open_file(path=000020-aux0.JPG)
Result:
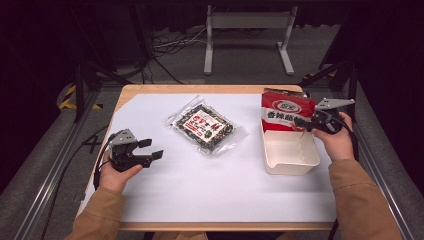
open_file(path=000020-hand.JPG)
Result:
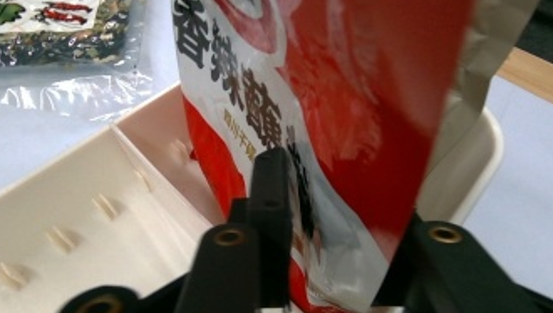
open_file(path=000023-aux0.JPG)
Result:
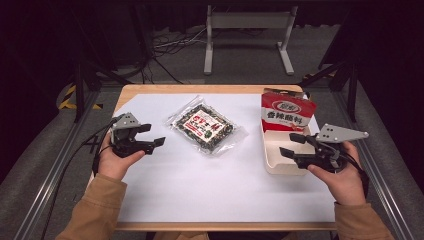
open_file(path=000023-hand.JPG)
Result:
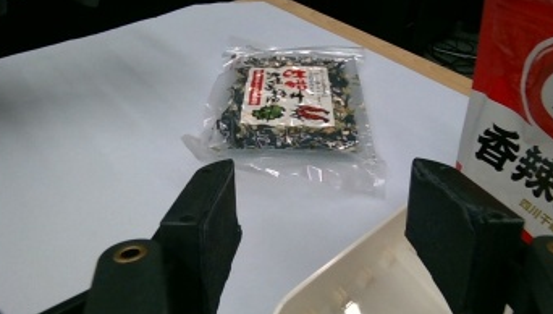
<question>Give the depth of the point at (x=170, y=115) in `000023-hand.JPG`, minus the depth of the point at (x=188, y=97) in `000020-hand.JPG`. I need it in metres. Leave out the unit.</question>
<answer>0.246</answer>
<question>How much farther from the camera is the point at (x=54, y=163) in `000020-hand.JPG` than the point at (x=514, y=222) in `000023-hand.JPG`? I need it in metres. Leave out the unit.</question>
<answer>0.095</answer>
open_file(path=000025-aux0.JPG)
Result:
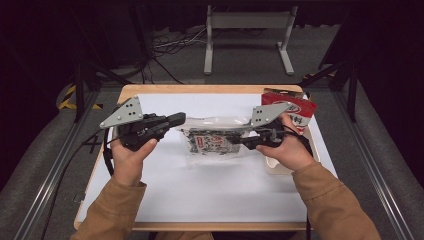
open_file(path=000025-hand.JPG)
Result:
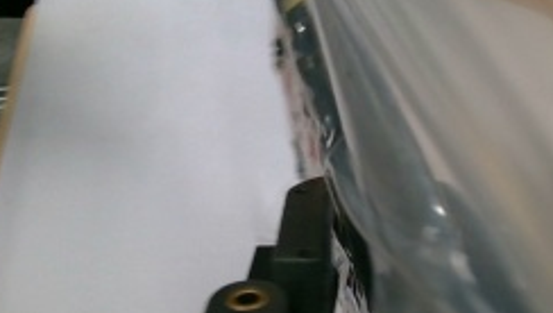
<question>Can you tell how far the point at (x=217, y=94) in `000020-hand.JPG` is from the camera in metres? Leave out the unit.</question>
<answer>0.140</answer>
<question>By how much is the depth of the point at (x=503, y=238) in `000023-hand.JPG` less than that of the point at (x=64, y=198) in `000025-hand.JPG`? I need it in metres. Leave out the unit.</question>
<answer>0.261</answer>
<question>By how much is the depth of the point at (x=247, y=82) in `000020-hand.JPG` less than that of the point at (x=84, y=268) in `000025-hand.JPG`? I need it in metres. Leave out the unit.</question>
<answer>0.201</answer>
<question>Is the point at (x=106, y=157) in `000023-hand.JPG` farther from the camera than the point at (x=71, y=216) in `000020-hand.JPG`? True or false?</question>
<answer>True</answer>
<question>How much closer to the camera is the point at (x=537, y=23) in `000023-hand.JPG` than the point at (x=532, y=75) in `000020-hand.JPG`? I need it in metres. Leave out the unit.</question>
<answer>0.136</answer>
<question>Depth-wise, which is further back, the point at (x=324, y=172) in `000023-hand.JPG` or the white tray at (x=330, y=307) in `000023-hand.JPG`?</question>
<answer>point at (x=324, y=172) in `000023-hand.JPG`</answer>
